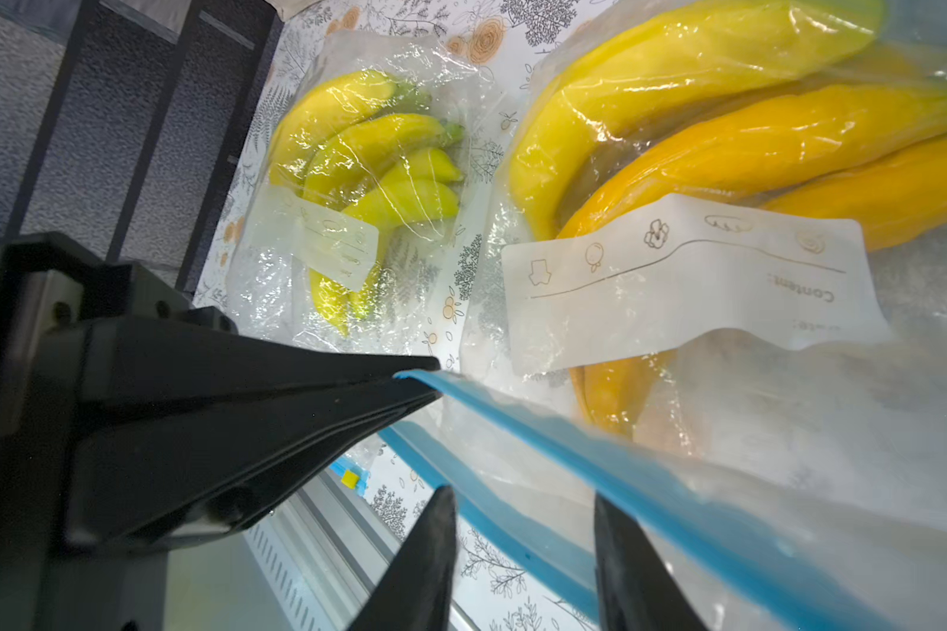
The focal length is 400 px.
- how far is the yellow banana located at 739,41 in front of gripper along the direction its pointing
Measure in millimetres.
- About 119 mm
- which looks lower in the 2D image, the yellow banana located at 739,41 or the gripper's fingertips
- The gripper's fingertips
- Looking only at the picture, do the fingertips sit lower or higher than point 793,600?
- Higher
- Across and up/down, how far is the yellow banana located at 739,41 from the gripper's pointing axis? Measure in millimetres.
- 86 mm right and 96 mm up
